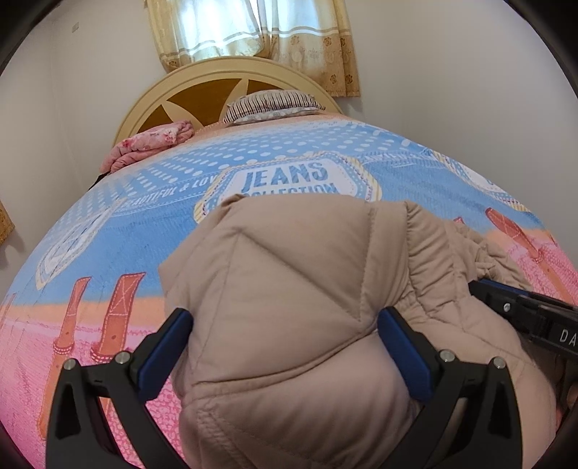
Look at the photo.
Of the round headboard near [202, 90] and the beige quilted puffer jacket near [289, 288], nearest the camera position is the beige quilted puffer jacket.
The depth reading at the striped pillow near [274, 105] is one hundred nine centimetres.
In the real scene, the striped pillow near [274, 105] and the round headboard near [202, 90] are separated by fifty-two centimetres, point to point.
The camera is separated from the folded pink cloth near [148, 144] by eighty-nine centimetres.
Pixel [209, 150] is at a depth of sixty-nine centimetres.
